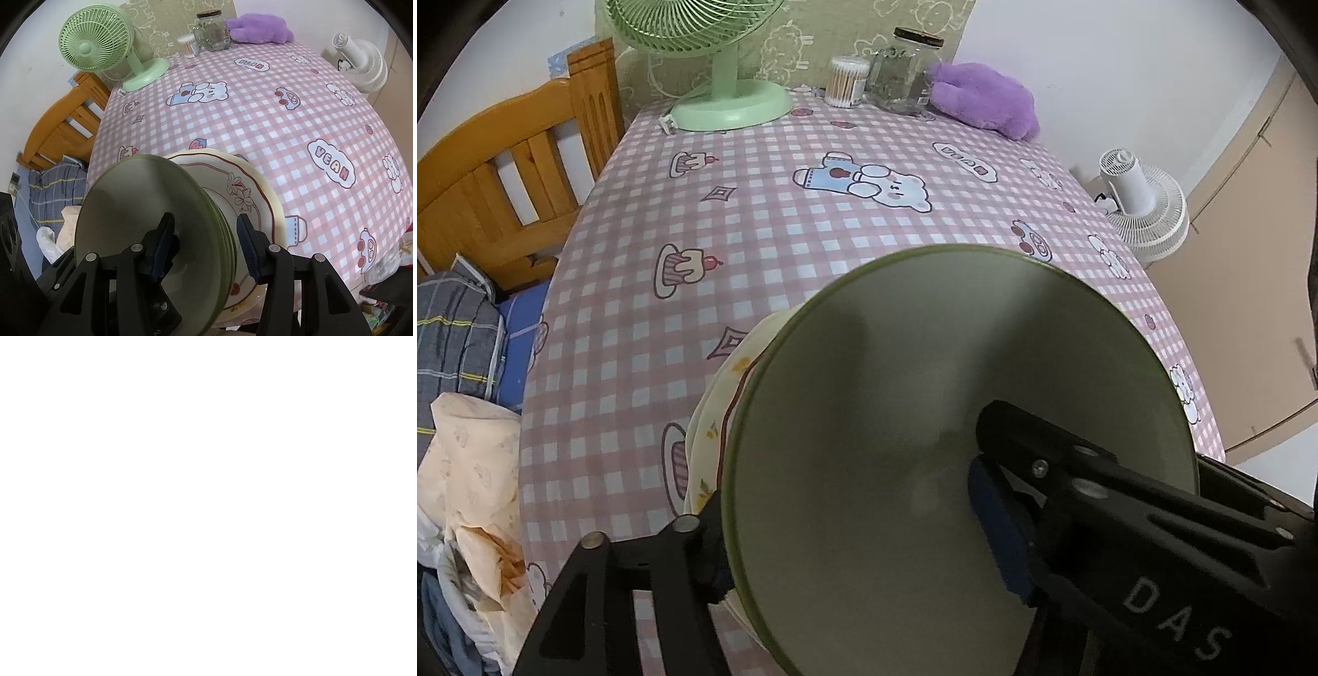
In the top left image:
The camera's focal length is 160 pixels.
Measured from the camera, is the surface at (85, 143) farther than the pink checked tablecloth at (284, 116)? Yes
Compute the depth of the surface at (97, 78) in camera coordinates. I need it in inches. 16.5 in
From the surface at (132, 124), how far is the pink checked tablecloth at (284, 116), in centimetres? 30.9 cm
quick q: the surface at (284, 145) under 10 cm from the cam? No
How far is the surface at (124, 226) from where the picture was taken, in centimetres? 12.3 cm
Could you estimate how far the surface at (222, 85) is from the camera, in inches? 11.7 in
